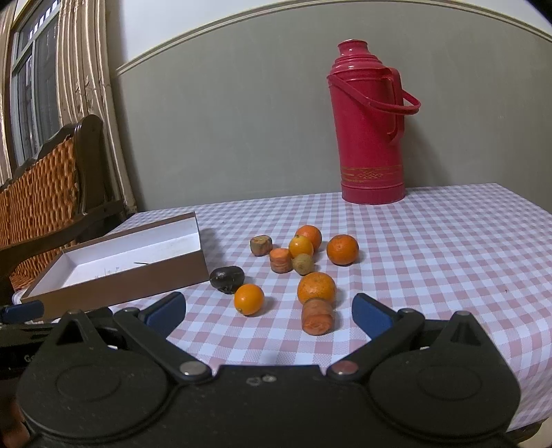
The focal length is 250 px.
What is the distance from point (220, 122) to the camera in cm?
67.7

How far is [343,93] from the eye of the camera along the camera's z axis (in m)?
0.448

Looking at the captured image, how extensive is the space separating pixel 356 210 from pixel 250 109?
39.7 cm

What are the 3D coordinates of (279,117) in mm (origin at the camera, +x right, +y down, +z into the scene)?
(25, -306, 631)

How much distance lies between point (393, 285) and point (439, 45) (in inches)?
25.69

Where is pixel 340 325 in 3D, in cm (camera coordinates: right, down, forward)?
(6.5, 8.5, 22.0)

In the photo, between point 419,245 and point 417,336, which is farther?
point 419,245

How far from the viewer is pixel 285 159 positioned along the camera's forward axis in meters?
0.672

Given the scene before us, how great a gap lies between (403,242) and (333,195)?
0.968ft

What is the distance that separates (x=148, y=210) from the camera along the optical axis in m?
0.863

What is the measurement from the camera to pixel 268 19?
1.719 feet

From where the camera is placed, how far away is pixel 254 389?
0.161ft

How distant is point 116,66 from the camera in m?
0.685

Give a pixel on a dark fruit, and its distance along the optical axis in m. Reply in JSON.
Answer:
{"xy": [227, 278], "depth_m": 0.290}

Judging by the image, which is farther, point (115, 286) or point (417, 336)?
point (115, 286)

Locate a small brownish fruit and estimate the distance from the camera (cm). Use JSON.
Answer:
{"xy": [303, 264], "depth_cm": 30.3}

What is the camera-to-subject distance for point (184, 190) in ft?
2.594

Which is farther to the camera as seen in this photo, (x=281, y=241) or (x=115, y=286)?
(x=281, y=241)

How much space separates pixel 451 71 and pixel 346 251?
23.68 inches

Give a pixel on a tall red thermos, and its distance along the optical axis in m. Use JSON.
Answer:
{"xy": [371, 138], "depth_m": 0.460}
